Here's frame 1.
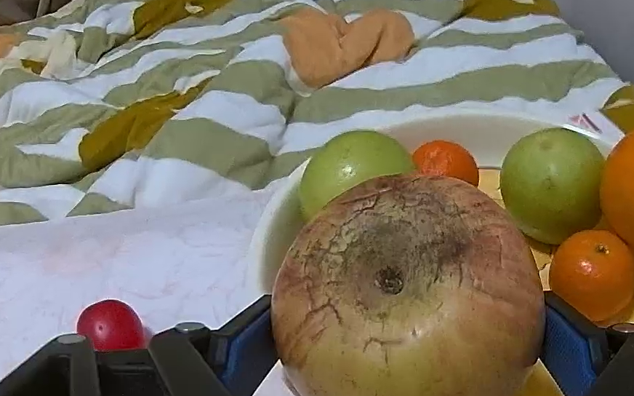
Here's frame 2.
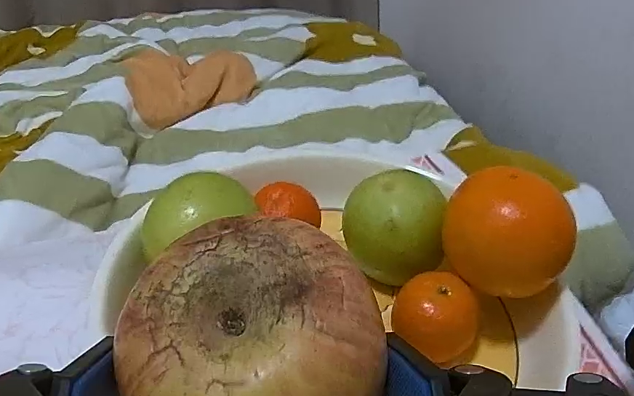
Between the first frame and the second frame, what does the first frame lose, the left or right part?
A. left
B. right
B. right
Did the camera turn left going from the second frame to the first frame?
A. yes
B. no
A. yes
